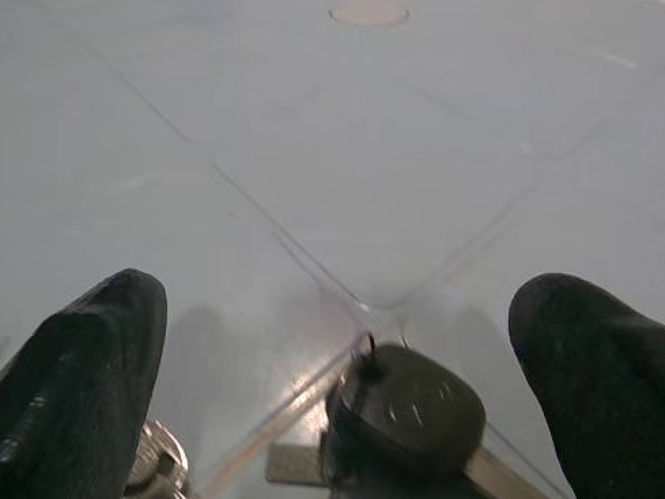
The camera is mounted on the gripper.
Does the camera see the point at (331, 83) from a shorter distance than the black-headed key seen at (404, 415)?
no
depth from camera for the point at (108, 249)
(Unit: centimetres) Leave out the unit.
16.7
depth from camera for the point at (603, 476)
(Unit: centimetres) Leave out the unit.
7.7
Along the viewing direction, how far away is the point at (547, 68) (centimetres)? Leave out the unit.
26.3
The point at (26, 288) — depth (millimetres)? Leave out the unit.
154
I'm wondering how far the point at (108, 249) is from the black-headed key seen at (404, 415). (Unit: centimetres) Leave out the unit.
10.4
